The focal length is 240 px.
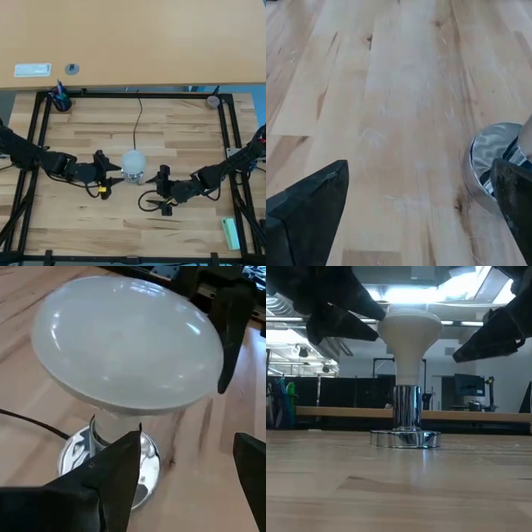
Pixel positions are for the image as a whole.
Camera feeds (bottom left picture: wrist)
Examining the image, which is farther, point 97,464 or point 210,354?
point 210,354

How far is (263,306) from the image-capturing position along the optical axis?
0.644 feet

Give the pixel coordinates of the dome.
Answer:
(128, 347)

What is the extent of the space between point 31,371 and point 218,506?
0.285 meters

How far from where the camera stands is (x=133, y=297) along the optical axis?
5.25 inches

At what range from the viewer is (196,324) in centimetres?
13.2

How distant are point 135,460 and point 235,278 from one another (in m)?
0.170

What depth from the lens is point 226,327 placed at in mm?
191

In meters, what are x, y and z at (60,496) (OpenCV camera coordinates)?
(-0.013, 0.018, 0.045)

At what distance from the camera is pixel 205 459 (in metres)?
0.281

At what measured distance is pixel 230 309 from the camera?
0.605 ft

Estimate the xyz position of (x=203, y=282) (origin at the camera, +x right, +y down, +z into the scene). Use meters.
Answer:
(0.059, -0.097, 0.195)

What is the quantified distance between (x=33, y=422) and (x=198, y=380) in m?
0.220

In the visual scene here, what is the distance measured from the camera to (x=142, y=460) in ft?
0.838

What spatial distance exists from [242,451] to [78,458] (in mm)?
193

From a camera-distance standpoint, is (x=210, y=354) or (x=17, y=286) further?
(x=17, y=286)

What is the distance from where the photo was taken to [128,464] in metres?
0.086

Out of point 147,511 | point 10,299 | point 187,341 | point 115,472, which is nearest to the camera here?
point 115,472
